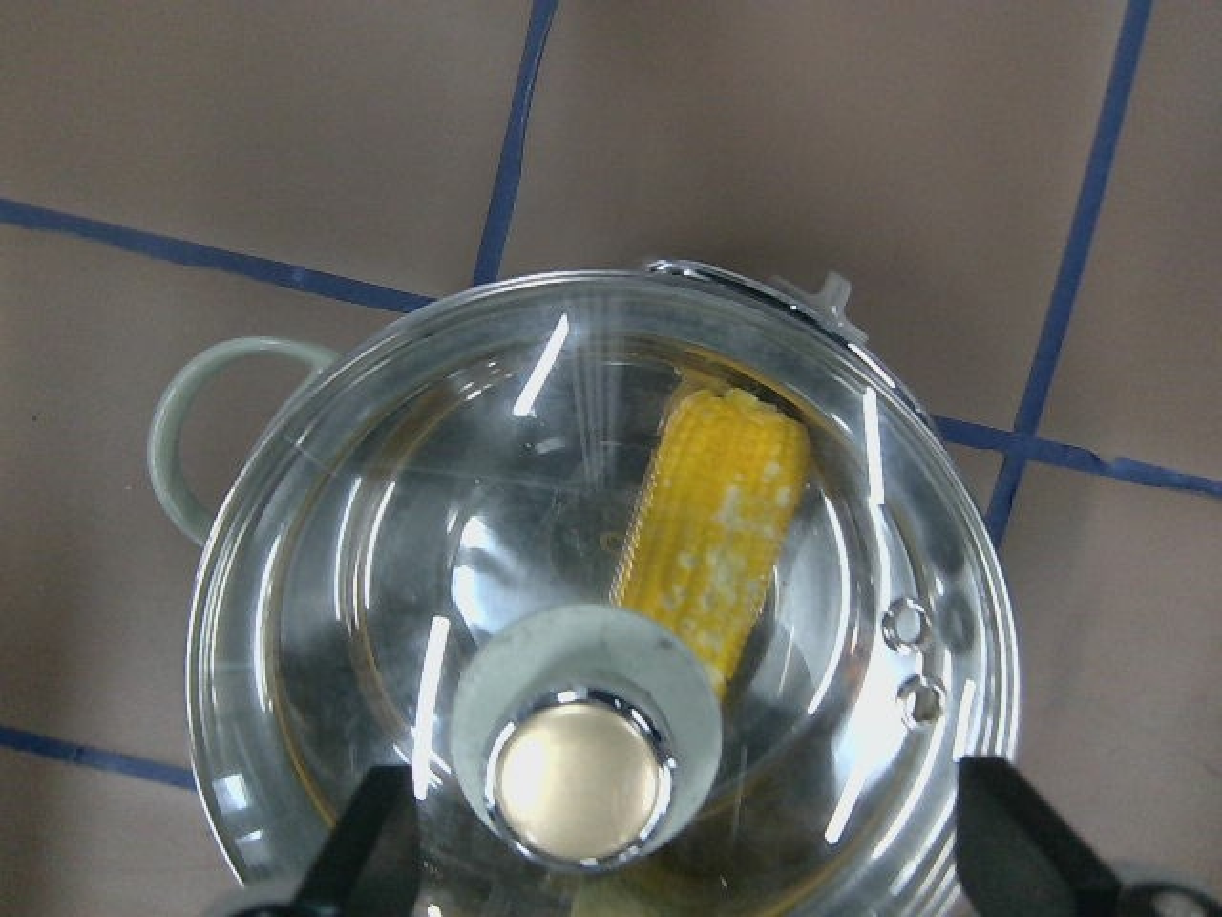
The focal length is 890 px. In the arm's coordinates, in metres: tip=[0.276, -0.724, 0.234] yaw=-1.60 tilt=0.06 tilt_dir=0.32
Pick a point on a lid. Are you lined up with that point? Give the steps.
Lid: pixel (430, 543)
Where the gripper would land: (669, 687)
Offset right in the image ≈ -0.087 m
Offset up in the image ≈ 0.017 m
Image right, in the arm's axes = (cos(yaw), sin(yaw)) = (cos(-1.60), sin(-1.60)) = (-0.029, -1.000)
Image up, in the arm's axes = (-sin(yaw), cos(yaw)) = (1.000, -0.029)
Move = offset right * image right + offset up * image up = -0.087 * (-0.029, -1.000) + 0.017 * (1.000, -0.029) = (0.020, 0.087) m
Target = tip + move = (0.276, -0.724) + (0.020, 0.087) = (0.296, -0.637) m
Length of the move = sqrt(0.020^2 + 0.087^2) = 0.089 m
Lined up (within 0.02 m)? 0.089 >= 0.02, so no
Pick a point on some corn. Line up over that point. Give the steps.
Corn: pixel (728, 472)
Where the gripper would land: (669, 687)
Offset right in the image ≈ 0.023 m
Offset up in the image ≈ 0.046 m
Image right, in the arm's axes = (cos(yaw), sin(yaw)) = (cos(-1.60), sin(-1.60)) = (-0.029, -1.000)
Image up, in the arm's axes = (-sin(yaw), cos(yaw)) = (1.000, -0.029)
Move = offset right * image right + offset up * image up = 0.023 * (-0.029, -1.000) + 0.046 * (1.000, -0.029) = (0.045, -0.024) m
Target = tip + move = (0.276, -0.724) + (0.045, -0.024) = (0.321, -0.748) m
Length of the move = sqrt(0.045^2 + (-0.024)^2) = 0.051 m
Lined up already (within 0.02 m)? 0.051 >= 0.02, so no
